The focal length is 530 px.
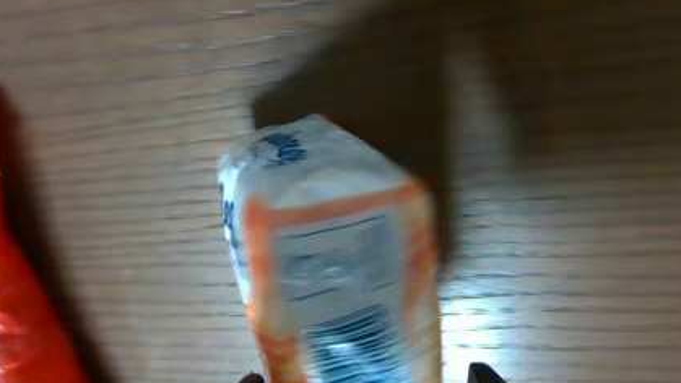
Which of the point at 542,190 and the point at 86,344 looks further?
the point at 86,344

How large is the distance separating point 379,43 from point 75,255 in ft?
0.339

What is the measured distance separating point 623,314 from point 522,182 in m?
0.043

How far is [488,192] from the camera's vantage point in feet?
0.391

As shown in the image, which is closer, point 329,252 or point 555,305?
point 329,252

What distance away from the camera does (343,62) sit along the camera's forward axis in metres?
0.115

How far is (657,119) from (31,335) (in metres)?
0.163

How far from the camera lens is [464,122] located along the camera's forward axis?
11.4 centimetres

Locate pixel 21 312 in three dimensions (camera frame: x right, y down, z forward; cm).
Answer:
(-8.5, 3.2, 14.1)

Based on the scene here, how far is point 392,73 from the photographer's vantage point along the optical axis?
114 millimetres

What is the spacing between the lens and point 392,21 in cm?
11.0

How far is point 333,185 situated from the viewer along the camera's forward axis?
8.4 centimetres

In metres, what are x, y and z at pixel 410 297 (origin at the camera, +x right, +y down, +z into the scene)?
(0.012, 0.018, 0.087)

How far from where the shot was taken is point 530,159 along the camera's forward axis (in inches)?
4.52

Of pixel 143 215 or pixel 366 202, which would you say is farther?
pixel 143 215

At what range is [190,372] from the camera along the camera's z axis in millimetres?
159

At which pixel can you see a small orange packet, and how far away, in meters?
[335,305], 0.083 meters
